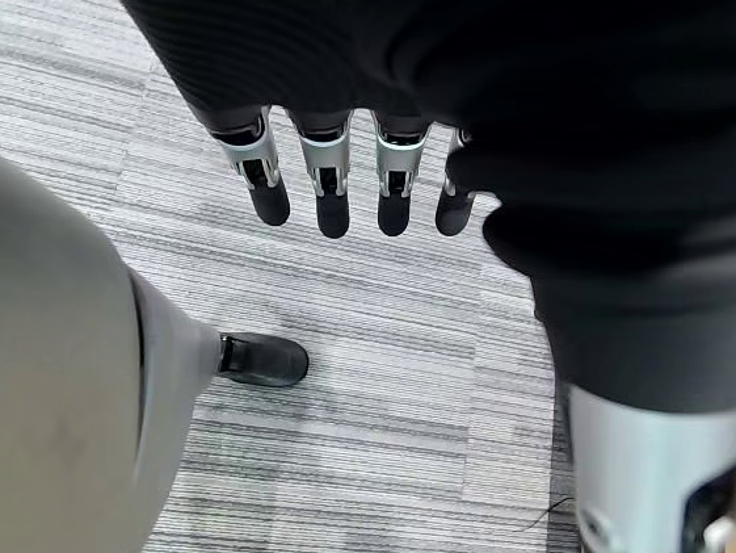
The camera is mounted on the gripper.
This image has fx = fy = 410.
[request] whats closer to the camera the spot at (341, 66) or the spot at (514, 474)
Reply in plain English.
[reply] The spot at (341, 66) is closest.
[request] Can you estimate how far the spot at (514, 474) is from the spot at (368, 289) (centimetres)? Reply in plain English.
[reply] roughly 32.7 centimetres
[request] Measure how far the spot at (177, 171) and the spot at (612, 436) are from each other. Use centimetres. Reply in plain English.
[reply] Looks like 58.3 centimetres.
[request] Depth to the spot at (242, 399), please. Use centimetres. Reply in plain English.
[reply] It's 50.1 centimetres away.
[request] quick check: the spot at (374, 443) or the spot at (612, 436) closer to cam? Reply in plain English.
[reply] It looks like the spot at (612, 436) is nearer.
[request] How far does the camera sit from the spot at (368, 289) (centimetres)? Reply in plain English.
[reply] About 56.9 centimetres.
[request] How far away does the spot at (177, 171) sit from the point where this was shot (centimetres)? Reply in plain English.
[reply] Estimated at 54.6 centimetres.
